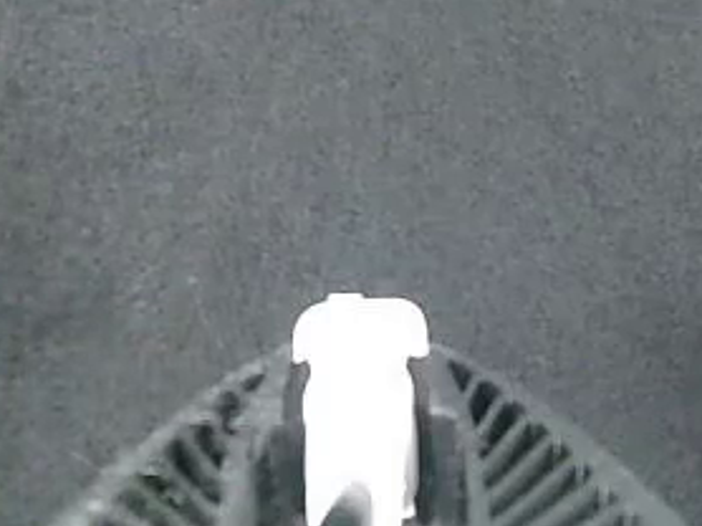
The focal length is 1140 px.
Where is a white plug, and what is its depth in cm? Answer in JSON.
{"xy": [359, 335], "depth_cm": 12.7}
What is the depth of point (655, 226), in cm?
22.5
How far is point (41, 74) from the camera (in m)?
0.23
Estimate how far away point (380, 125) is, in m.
0.23
